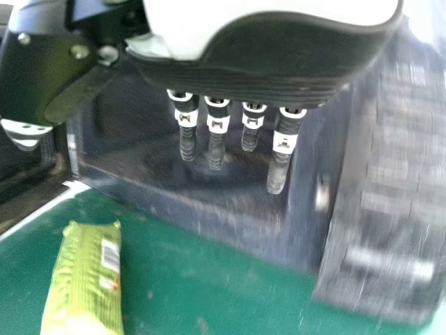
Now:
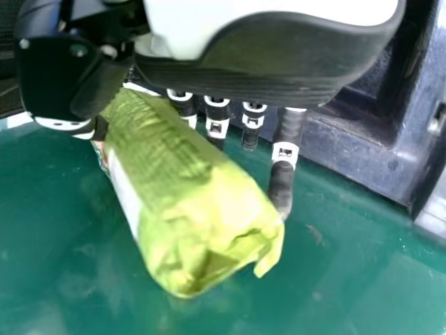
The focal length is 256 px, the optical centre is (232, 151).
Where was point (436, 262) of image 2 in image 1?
[336, 333]
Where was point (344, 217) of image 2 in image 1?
[239, 301]
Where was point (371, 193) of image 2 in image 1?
[278, 266]
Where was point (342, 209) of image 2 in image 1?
[241, 292]
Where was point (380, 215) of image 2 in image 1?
[284, 289]
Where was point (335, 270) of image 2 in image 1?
out of view
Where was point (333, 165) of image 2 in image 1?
[240, 246]
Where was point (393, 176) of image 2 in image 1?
[293, 251]
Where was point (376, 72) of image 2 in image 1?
hidden
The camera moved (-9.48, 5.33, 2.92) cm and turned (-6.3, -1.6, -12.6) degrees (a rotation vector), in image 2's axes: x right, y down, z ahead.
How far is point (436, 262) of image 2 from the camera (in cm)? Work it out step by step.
Match in image 1: (336, 333)
Lens distortion: too large to triangulate
Depth by eye ≈ 13.4 cm
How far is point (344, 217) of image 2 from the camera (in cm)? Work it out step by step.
Match in image 1: (239, 301)
Lens distortion: too large to triangulate
Depth by eye ≈ 17.0 cm
